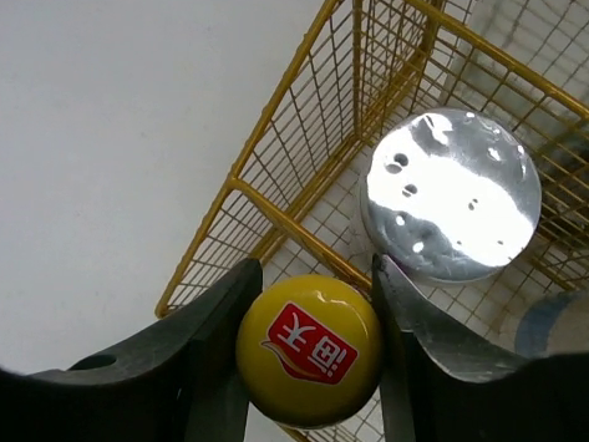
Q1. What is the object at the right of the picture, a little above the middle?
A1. A round container with a shiny silver top

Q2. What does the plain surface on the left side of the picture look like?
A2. Smooth and pale grey-white

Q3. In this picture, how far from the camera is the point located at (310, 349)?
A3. 10.1 cm

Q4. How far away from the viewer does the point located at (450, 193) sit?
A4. 14.8 cm

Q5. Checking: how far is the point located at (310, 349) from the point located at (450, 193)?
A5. 7.4 cm

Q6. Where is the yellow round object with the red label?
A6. It is between the two black gripper fingers.

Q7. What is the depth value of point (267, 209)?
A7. 18.7 cm

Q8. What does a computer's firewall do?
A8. It monitors network traffic and blocks connections that aren't allowed.

